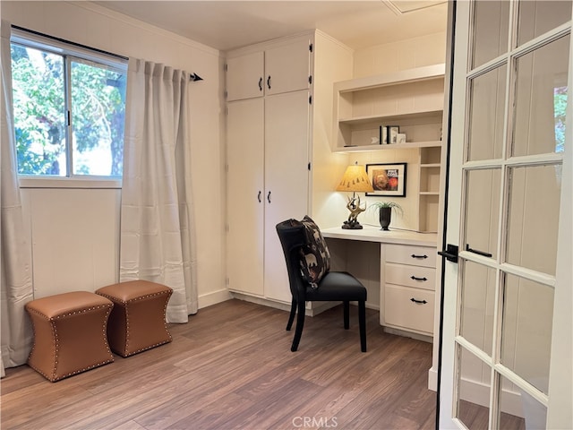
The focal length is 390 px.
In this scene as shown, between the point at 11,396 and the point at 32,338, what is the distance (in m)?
0.46

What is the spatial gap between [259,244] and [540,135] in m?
2.82

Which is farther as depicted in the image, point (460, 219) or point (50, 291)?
point (50, 291)

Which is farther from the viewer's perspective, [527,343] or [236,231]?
[236,231]

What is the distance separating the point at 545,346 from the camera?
108cm

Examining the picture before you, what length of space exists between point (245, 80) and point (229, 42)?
0.35 m

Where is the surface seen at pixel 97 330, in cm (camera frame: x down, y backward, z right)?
(73, -247, -120)

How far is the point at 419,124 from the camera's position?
3.39 meters

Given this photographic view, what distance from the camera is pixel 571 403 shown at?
2.74 feet

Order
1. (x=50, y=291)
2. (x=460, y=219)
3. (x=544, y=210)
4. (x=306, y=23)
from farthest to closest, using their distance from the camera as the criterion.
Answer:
(x=306, y=23) → (x=50, y=291) → (x=460, y=219) → (x=544, y=210)

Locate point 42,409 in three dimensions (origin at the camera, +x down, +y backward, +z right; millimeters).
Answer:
(1001, -2004, -1254)

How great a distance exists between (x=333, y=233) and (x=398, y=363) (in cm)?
116

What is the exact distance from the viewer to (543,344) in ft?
3.58

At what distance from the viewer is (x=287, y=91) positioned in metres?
3.43

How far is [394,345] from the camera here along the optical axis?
2.86m

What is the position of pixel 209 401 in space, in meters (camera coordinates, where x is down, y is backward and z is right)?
(1.01, -2.10, -0.41)

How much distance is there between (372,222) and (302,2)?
1.99 m

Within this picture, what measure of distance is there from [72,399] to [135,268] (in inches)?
44.0

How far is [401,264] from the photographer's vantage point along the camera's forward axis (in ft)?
9.66

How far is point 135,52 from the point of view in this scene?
3.12m

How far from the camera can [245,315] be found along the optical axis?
11.5ft

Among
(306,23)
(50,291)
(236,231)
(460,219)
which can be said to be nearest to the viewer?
(460,219)
